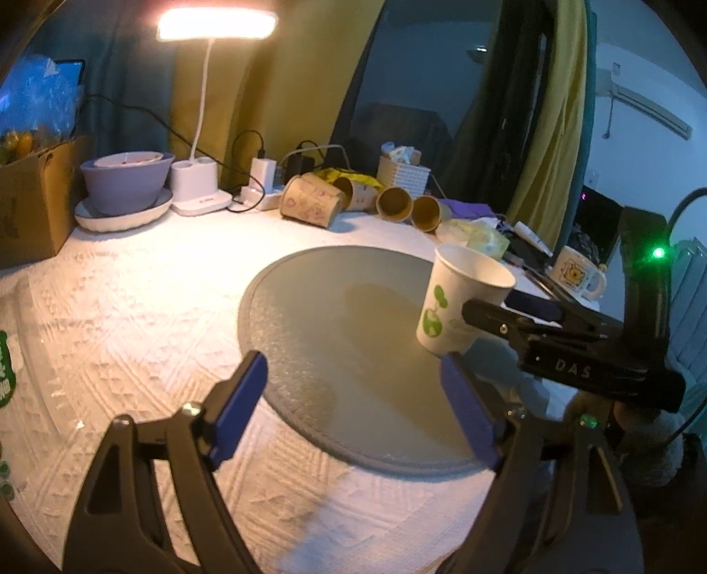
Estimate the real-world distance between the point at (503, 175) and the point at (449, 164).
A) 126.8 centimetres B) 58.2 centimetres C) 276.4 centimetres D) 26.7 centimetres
D) 26.7 centimetres
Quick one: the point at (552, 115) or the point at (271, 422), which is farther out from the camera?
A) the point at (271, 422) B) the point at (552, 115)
B) the point at (552, 115)
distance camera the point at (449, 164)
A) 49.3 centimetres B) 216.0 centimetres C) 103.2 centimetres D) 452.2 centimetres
C) 103.2 centimetres
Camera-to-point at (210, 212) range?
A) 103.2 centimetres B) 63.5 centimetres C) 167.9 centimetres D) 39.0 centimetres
D) 39.0 centimetres
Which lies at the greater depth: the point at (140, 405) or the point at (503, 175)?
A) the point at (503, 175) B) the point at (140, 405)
A) the point at (503, 175)
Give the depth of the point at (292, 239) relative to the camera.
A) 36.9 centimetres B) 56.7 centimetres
A) 36.9 centimetres
